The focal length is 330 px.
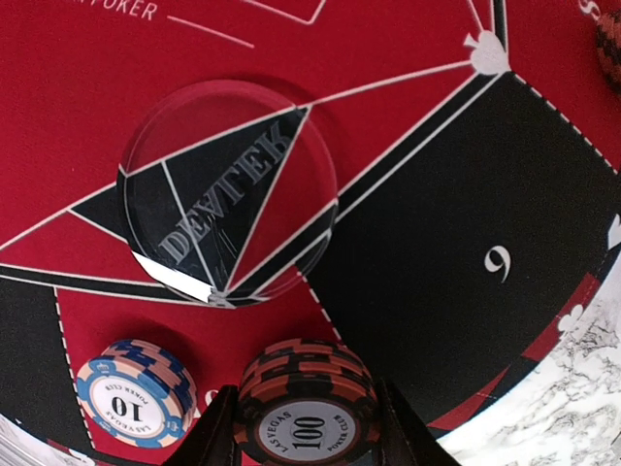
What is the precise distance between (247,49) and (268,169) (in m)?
0.035

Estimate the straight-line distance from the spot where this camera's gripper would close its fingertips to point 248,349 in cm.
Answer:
2.5

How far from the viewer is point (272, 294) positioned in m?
0.093

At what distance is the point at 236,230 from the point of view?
0.292 ft

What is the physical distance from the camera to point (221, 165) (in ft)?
0.280

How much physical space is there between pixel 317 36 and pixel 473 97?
1.94 inches

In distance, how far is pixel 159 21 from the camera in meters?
0.079

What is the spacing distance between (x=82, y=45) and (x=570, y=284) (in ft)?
0.636

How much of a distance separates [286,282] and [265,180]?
29 mm

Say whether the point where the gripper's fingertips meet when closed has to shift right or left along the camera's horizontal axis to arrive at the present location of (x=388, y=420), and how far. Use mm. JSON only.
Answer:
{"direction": "right", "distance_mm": 20}

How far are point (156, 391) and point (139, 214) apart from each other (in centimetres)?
5.4

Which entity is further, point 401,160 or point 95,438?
point 95,438

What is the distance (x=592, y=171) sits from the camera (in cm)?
9.1

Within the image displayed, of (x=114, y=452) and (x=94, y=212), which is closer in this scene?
(x=94, y=212)

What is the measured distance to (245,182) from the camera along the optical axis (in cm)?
8.6

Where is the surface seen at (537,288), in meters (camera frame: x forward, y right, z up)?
(0.101, 0.086, -0.021)

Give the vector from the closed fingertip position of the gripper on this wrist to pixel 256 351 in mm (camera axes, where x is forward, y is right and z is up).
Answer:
(9, -16, 13)

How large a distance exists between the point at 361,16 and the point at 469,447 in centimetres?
17.9

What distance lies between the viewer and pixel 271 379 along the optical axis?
0.076 metres

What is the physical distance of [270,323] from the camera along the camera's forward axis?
101 mm

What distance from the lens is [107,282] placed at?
0.097m

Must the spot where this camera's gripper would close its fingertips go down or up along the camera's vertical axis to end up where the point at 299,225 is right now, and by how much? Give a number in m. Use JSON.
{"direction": "up", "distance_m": 0.053}

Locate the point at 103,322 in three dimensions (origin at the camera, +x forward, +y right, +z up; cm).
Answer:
(10.0, -7.0, -3.2)

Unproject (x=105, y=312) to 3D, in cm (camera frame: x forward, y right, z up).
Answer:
(9.9, -6.8, -2.8)

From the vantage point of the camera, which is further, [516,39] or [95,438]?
[95,438]
